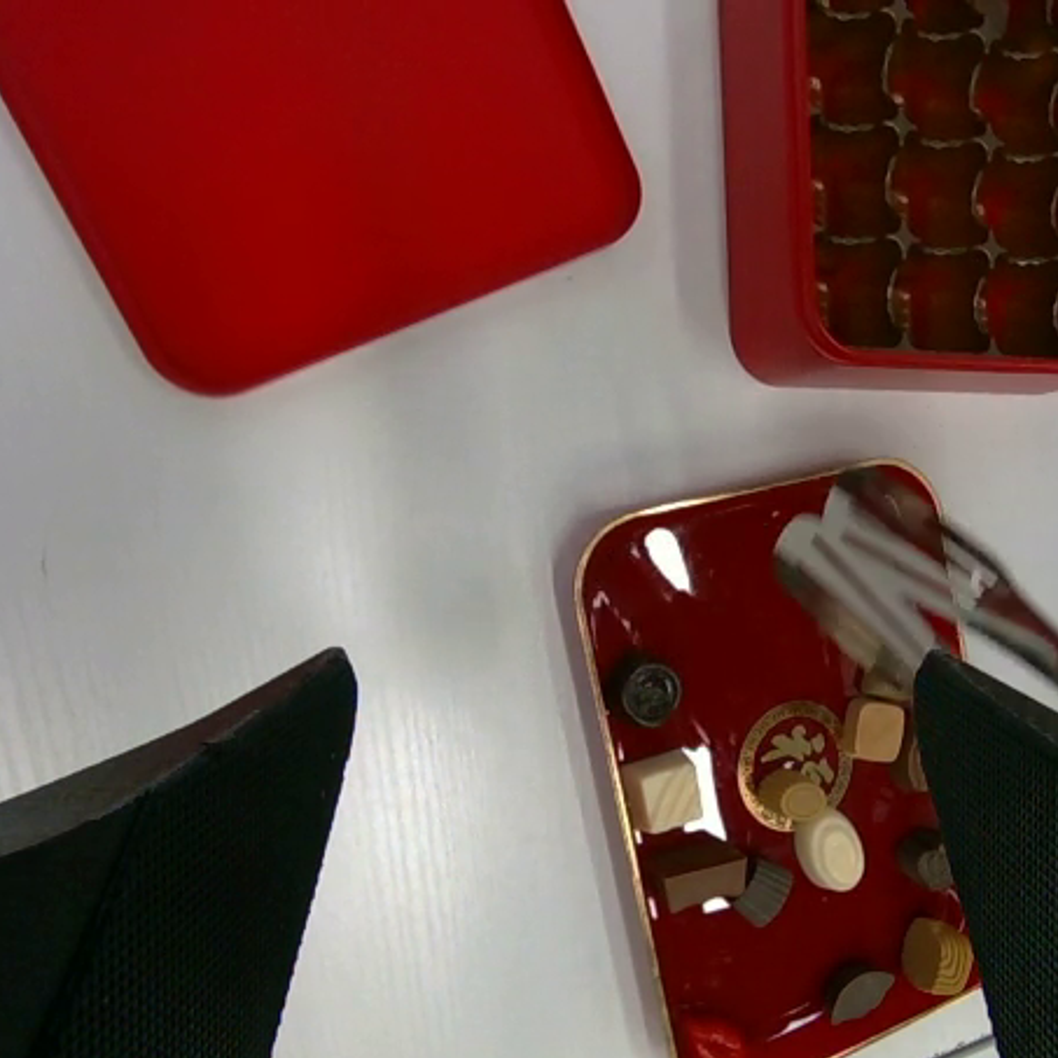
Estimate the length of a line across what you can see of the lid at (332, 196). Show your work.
Real span ≈ 19.4 cm
Endpoints: (59, 196), (638, 196)
Span in pixels = 638 − 59 = 579 px
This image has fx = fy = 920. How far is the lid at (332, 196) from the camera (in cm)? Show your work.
Distance from the camera = focal length × real span / span in pixels = 920 × 19.4 / 579 = 30.8 cm
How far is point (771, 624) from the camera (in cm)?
38.1
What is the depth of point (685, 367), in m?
0.367
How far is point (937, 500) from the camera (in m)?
0.415
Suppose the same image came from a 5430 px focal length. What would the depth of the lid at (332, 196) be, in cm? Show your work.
Distance from the camera = focal length × real span / span in pixels = 5430 × 19.4 / 579 = 181.9 cm
